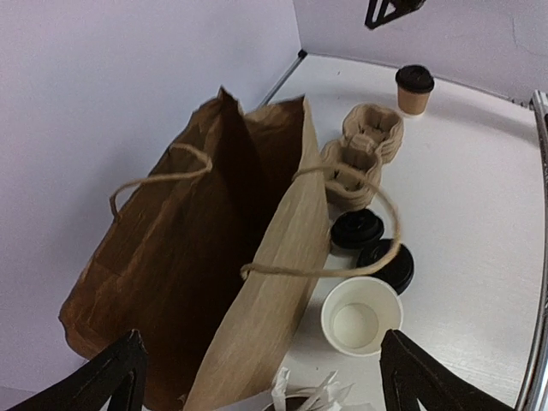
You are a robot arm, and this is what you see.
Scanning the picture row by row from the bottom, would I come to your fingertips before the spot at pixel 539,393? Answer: no
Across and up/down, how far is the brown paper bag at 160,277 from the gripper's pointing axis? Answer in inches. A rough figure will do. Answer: left by 4 / down by 4
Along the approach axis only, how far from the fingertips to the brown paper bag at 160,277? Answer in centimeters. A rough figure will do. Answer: 15
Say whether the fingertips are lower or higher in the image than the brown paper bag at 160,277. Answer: lower
